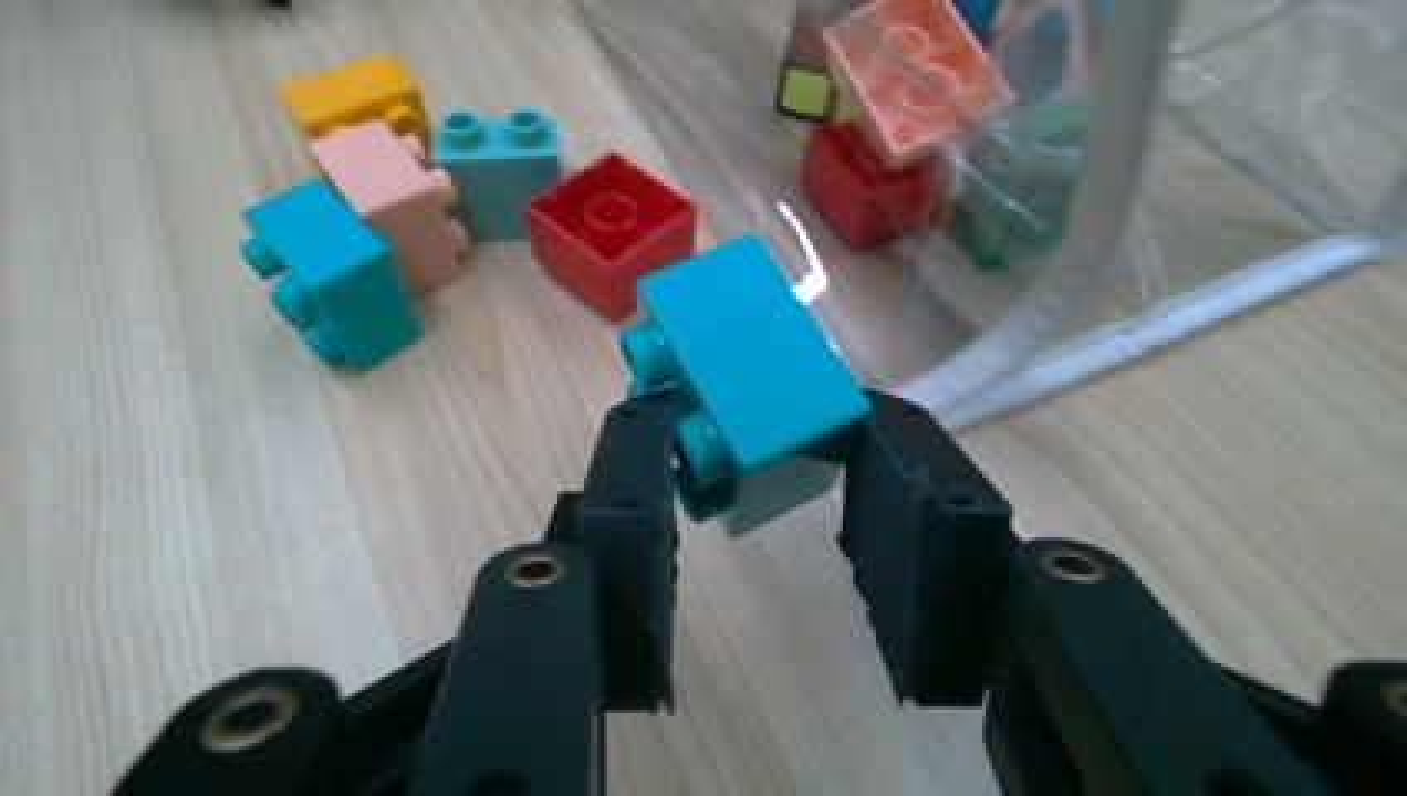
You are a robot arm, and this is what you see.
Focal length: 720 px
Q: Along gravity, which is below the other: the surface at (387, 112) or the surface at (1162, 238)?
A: The surface at (1162, 238).
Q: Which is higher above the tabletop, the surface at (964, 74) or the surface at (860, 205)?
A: The surface at (964, 74).
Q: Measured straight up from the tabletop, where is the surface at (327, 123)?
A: 2.9 centimetres.
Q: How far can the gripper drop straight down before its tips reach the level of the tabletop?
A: 5.1 centimetres.
